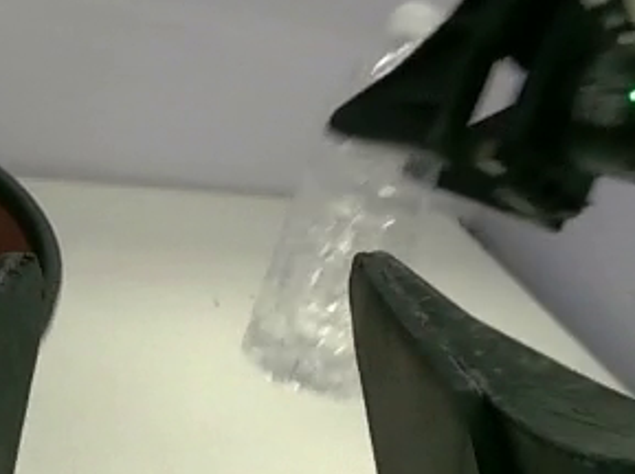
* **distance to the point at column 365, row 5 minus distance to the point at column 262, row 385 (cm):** 20
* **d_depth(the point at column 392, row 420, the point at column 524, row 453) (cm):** 5
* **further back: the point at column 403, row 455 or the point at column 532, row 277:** point at column 532, row 277
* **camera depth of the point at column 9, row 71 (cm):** 77
